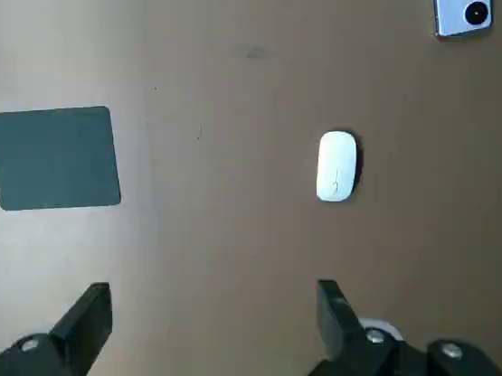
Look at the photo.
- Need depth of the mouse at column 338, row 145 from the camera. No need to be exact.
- The camera is 0.54m from the mouse at column 338, row 145.
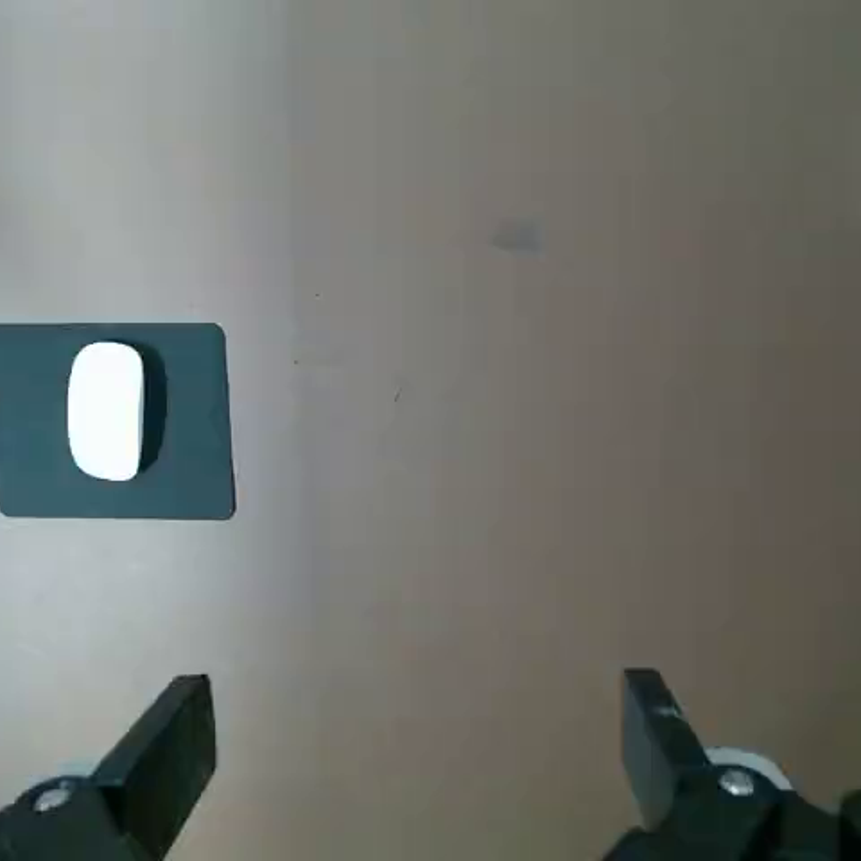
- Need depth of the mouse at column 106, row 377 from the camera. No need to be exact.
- The camera is 0.55m from the mouse at column 106, row 377.
